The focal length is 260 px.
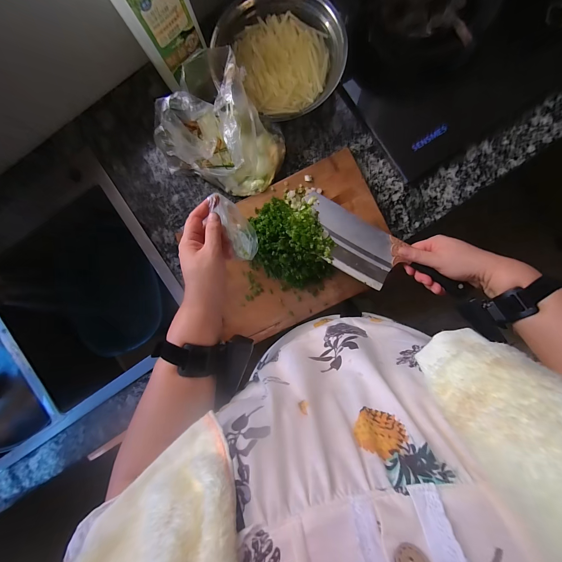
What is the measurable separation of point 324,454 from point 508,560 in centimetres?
8.9

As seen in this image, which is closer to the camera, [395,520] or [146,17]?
[395,520]

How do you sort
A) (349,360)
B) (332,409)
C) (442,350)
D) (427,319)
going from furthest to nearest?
1. (427,319)
2. (349,360)
3. (332,409)
4. (442,350)

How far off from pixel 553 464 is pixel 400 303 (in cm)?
120.8

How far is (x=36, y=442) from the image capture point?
542 millimetres

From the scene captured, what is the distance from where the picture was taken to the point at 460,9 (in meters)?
0.437

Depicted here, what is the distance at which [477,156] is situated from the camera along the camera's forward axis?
19.10 inches

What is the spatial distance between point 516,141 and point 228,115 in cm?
53.7

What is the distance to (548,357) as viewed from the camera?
0.304 m

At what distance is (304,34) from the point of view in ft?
1.503

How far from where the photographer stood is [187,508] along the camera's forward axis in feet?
0.481

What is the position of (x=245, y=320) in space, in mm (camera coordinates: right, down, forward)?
(-68, 75, 483)

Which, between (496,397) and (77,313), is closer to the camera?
(496,397)

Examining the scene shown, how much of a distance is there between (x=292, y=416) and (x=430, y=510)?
9.4 centimetres

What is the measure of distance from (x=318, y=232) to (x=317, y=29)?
1.235ft

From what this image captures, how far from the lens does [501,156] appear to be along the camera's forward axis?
1.598ft

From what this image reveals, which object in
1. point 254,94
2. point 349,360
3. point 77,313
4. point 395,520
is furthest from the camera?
point 77,313

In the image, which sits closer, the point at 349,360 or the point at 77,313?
the point at 349,360

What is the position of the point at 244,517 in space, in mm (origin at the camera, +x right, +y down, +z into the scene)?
(-21, 136, 147)

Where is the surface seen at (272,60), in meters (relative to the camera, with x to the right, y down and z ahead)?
(-0.014, -0.394, 0.457)

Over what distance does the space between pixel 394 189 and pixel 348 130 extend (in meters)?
0.148

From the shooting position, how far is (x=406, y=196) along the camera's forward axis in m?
0.492

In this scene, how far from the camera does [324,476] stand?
0.494 ft
